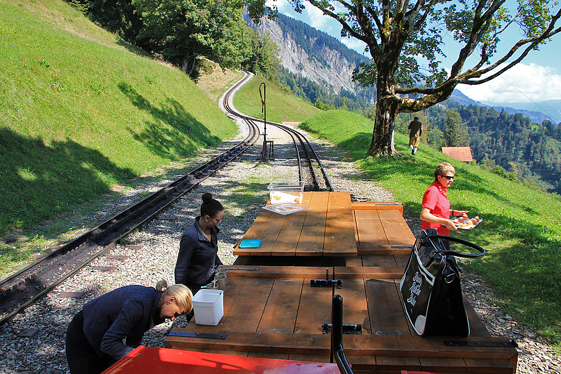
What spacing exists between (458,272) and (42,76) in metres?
16.8

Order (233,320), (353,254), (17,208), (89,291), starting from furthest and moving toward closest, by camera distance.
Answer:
(17,208) > (89,291) > (353,254) > (233,320)

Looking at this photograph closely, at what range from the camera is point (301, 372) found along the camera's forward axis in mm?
1625

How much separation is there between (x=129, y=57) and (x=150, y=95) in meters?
5.74

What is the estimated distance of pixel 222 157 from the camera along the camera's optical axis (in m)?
16.0

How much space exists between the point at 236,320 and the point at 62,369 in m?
2.39

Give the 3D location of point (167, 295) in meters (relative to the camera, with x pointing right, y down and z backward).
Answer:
(-0.86, 0.83, -2.46)

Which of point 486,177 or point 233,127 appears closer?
point 486,177

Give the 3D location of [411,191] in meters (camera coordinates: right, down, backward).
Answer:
(4.21, 0.16, -10.43)

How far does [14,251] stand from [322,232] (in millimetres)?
6049

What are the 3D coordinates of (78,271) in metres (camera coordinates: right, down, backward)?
(-3.44, 1.43, -5.52)

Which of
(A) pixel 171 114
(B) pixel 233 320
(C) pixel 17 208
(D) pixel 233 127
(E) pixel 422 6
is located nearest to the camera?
(B) pixel 233 320

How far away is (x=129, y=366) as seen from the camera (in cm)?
179

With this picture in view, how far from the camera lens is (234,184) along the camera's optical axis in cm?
1149

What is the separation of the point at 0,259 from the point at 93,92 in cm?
1205

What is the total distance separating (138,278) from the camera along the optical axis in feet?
17.5

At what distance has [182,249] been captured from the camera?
11.2ft

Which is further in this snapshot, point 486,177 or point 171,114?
point 171,114

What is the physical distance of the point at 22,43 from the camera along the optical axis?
49.1 feet

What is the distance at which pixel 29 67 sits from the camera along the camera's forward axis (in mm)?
13430

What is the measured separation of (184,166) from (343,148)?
1106 centimetres

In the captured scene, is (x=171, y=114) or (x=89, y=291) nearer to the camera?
(x=89, y=291)

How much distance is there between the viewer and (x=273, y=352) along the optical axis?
2.21 metres
